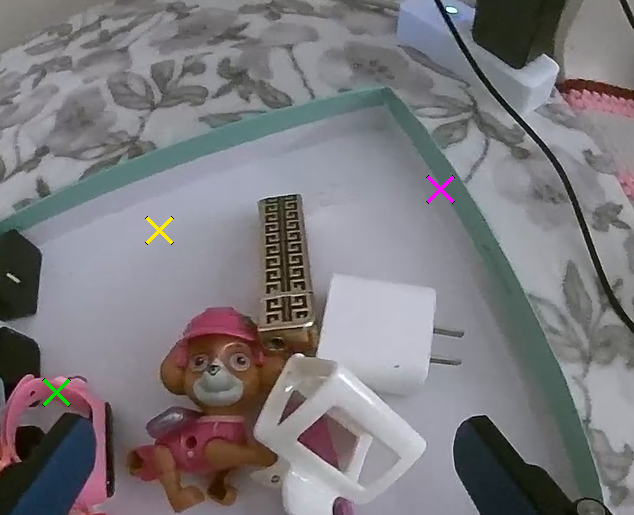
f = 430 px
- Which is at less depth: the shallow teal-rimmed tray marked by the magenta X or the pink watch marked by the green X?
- It looks like the pink watch is nearer.
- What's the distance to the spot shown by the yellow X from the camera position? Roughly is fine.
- 8 inches.
